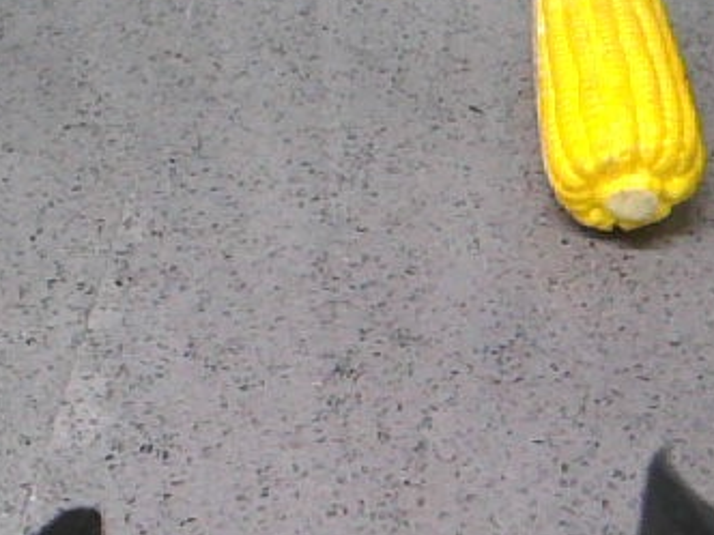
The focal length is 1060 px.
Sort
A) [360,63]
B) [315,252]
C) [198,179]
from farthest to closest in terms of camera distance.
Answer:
1. [360,63]
2. [198,179]
3. [315,252]

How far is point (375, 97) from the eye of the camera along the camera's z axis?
41.7cm

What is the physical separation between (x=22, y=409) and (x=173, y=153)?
11.9cm

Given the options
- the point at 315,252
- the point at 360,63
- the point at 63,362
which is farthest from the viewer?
the point at 360,63

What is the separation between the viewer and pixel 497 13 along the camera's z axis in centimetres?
45.6

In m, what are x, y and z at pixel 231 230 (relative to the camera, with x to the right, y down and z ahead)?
(-0.044, -0.013, 0.369)

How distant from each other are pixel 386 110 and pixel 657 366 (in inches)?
5.83

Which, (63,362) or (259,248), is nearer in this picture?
(63,362)

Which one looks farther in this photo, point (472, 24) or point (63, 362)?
point (472, 24)

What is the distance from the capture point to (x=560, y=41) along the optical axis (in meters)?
0.380

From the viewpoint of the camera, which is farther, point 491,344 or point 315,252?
point 315,252

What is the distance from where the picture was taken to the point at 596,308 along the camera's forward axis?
0.346 meters

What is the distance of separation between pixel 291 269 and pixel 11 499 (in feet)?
0.377

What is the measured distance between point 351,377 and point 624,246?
0.109 m

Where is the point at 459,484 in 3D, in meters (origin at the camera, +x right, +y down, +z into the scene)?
(0.029, 0.062, 0.302)

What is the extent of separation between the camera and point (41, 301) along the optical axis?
13.65 inches

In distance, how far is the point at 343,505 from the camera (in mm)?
297

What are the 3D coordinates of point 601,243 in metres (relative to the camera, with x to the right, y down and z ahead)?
(0.084, -0.008, 0.366)

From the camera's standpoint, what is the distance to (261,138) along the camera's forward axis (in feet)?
1.317

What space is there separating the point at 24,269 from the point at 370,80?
155 millimetres

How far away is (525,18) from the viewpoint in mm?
455

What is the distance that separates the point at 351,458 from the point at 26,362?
0.107 meters

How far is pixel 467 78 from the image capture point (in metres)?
0.426
